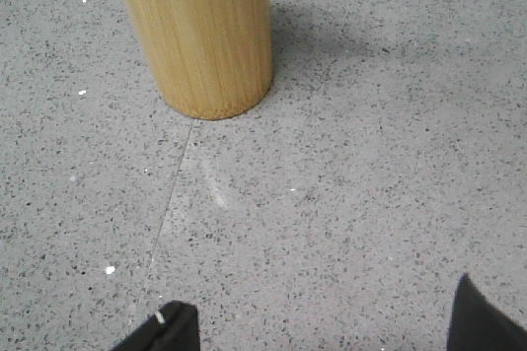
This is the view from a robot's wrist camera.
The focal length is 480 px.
Prompt: how far the bamboo holder at x=202, y=38 from gripper fingers
Use centimeters. Leave out the unit.
Response: 19.7

